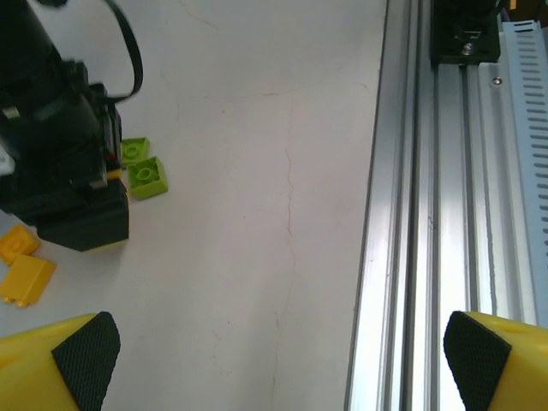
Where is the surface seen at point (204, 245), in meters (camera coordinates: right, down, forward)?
(-0.065, 0.037, 0.311)

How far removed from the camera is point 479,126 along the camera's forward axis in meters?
0.337

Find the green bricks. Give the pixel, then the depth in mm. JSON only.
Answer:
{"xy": [144, 171], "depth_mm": 334}

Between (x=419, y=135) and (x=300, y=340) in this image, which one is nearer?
(x=300, y=340)

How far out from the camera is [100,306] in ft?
0.972

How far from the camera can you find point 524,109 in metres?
0.339

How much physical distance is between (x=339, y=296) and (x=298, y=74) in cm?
25.8

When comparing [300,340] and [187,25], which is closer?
[300,340]

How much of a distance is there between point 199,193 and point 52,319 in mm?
171

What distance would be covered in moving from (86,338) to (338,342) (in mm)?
219

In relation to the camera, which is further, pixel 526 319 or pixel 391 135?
pixel 391 135

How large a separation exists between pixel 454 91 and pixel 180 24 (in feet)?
1.188

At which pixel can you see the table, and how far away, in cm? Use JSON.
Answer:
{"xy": [257, 171], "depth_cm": 34.0}

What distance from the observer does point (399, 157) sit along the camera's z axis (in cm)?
33.3

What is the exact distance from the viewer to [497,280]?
271 mm

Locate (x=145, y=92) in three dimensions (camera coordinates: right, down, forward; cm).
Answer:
(-15.8, -13.7, 40.9)

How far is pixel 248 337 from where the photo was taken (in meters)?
0.271

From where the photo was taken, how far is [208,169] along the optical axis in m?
0.348

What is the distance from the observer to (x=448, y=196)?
30.8cm
